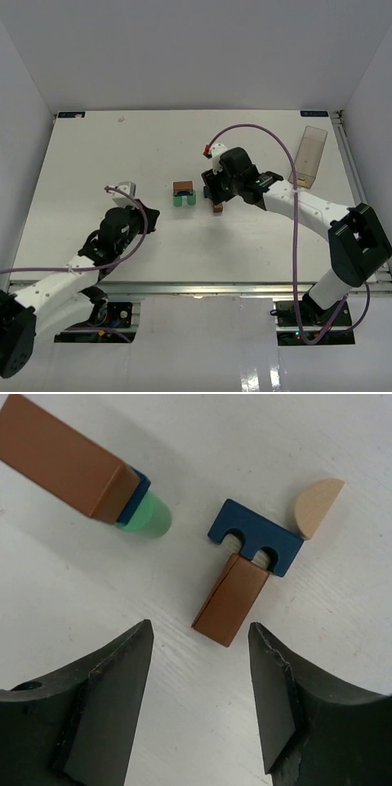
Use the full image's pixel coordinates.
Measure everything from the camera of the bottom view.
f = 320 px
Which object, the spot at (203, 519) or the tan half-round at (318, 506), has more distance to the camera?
Between the spot at (203, 519) and the tan half-round at (318, 506), the one lying at greater depth is the spot at (203, 519).

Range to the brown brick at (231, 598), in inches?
Seen from the camera, the brown brick at (231, 598) lies at a depth of 8.5 inches.

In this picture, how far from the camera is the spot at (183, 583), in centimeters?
Looking through the camera, the spot at (183, 583) is about 25.0 centimeters away.

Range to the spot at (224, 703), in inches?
The spot at (224, 703) has a depth from the camera of 10.0 inches.

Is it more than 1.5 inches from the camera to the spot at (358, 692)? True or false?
true

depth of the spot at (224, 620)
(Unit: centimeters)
Seen from the camera, the spot at (224, 620) lies at a depth of 21.9 centimeters.

